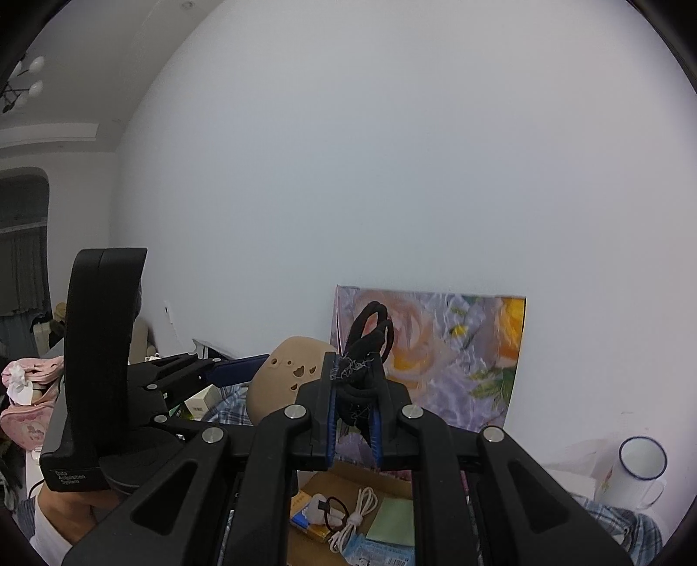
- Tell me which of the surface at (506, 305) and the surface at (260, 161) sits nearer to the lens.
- The surface at (506, 305) is in front.
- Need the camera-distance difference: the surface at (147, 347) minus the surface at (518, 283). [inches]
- Roughly 30.8 inches farther from the camera.
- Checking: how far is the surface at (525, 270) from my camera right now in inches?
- Its depth is about 11.8 inches.
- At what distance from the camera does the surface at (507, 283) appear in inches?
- It's roughly 12.3 inches from the lens.
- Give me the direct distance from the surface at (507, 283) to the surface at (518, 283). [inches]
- About 0.6 inches apart.
